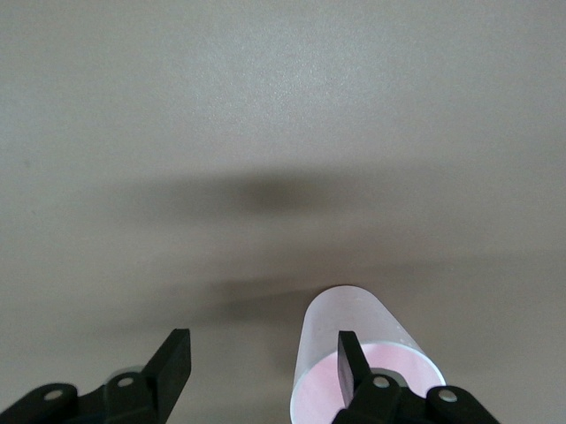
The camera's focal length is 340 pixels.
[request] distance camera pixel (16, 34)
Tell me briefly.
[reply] Somewhere near 7.7 inches.
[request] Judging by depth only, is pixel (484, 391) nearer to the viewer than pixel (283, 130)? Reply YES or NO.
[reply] NO
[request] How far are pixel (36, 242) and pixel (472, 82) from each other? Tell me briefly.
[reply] Roughly 11.7 inches.
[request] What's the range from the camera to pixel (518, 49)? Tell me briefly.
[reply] Pixel (518, 49) sits about 7.9 inches away.
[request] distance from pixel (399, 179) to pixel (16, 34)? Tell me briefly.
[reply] Straight line: 9.6 inches.
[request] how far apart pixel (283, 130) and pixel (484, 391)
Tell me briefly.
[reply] Close to 9.7 inches.
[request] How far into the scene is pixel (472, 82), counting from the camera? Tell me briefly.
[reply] Approximately 8.1 inches.
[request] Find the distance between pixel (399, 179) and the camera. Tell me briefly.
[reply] Maybe 8.6 inches.
